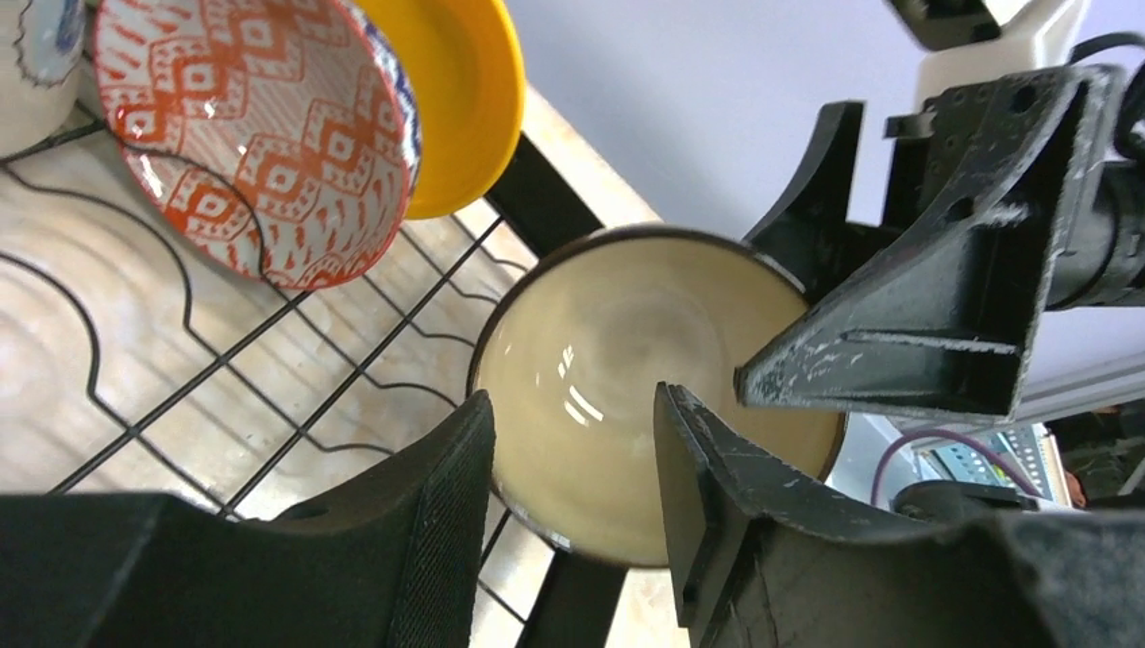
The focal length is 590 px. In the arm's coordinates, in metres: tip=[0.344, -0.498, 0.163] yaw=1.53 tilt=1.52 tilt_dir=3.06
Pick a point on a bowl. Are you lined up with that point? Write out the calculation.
Bowl: pixel (251, 91)
Spot straight below the gripper: (355, 527)
Offset right in the picture ≈ -0.101 m
Offset up in the picture ≈ 0.141 m
Picture right, in the arm's axes = (cos(yaw), sin(yaw)) = (cos(1.53), sin(1.53)) = (0.041, 0.999)
Picture up, in the arm's axes = (-sin(yaw), cos(yaw)) = (-0.999, 0.041)
Move = offset right * picture right + offset up * picture up = -0.101 * (0.041, 0.999) + 0.141 * (-0.999, 0.041) = (-0.145, -0.095) m
Goal = tip + move = (0.344, -0.498) + (-0.145, -0.095) = (0.199, -0.593) m
Length of the move = sqrt((-0.145)^2 + (-0.095)^2) = 0.173 m
Lined up (within 0.02 m)? 0.173 >= 0.02, so no
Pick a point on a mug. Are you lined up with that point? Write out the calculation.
Mug: pixel (41, 54)
Spot straight below the gripper: (355, 527)
Offset right in the picture ≈ -0.147 m
Offset up in the picture ≈ 0.088 m
Picture right, in the arm's axes = (cos(yaw), sin(yaw)) = (cos(1.53), sin(1.53)) = (0.041, 0.999)
Picture up, in the arm's axes = (-sin(yaw), cos(yaw)) = (-0.999, 0.041)
Move = offset right * picture right + offset up * picture up = -0.147 * (0.041, 0.999) + 0.088 * (-0.999, 0.041) = (-0.094, -0.143) m
Goal = tip + move = (0.344, -0.498) + (-0.094, -0.143) = (0.250, -0.641) m
Length of the move = sqrt((-0.094)^2 + (-0.143)^2) = 0.171 m
Lined up (within 0.02 m)? 0.171 >= 0.02, so no
